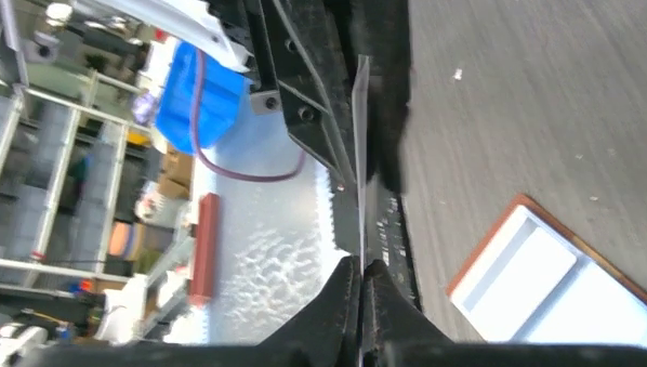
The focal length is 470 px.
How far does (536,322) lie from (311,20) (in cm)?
25.0

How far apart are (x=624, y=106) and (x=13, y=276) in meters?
4.072

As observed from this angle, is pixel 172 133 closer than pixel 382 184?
No

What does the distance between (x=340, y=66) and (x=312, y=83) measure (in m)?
0.038

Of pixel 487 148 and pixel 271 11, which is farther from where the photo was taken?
pixel 487 148

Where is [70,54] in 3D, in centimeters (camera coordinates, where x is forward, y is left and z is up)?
(99.1, 49.5, 25.3)

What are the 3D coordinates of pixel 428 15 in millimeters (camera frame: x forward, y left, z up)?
(521, -118, 186)

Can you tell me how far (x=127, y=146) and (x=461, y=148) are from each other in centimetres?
445.6

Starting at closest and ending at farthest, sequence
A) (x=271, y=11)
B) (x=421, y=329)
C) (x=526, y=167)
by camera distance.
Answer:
(x=421, y=329)
(x=271, y=11)
(x=526, y=167)

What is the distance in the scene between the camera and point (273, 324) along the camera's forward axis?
1.992 ft

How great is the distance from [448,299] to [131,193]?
421.0cm

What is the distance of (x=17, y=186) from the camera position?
3845 millimetres

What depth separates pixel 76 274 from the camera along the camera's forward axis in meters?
3.637

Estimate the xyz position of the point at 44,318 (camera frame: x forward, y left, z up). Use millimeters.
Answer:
(1008, 573, -282)

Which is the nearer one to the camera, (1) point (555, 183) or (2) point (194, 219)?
(1) point (555, 183)

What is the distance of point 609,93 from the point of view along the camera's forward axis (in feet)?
1.030

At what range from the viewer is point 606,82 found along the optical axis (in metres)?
0.319

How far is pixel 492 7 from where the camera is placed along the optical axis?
0.440 meters

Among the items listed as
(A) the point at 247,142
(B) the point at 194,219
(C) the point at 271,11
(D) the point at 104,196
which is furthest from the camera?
(D) the point at 104,196

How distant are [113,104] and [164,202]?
1.573 metres

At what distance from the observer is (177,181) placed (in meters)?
3.624

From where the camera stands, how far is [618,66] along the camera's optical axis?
31.5cm

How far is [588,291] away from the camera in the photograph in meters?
0.277
